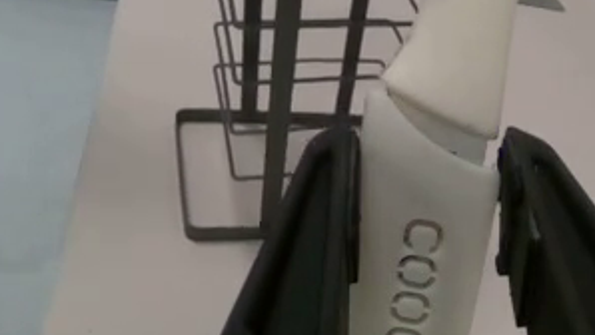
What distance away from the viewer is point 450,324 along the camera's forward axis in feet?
0.397

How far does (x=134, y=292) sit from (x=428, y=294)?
0.280 m

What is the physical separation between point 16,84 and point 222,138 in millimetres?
1303

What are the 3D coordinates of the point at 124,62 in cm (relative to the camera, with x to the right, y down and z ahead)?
(-13.0, -8.0, 51.7)

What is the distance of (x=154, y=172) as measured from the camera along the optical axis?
1.432ft

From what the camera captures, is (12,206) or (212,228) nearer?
(212,228)

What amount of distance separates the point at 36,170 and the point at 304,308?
1.439m

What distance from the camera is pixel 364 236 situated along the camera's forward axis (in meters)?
0.114

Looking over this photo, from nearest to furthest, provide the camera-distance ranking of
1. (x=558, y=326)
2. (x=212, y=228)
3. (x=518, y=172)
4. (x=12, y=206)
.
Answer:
(x=558, y=326) → (x=518, y=172) → (x=212, y=228) → (x=12, y=206)

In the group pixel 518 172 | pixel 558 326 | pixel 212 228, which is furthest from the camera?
pixel 212 228

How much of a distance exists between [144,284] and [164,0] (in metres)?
0.299

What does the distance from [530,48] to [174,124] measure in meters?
0.335

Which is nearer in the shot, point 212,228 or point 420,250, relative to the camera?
point 420,250

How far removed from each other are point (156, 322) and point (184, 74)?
217 millimetres

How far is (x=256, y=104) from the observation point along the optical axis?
485mm

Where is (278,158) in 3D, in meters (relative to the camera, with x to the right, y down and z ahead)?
(-0.010, -0.005, 0.368)

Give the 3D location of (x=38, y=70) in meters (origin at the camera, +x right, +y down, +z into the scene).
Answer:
(-0.613, -0.232, 1.649)

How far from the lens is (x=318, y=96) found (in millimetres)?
504

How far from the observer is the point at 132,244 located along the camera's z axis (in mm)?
393

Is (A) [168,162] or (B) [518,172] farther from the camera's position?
(A) [168,162]

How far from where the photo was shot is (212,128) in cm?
46.9

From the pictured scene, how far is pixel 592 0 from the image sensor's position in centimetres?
66.8

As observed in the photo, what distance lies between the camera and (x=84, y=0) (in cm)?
187.4
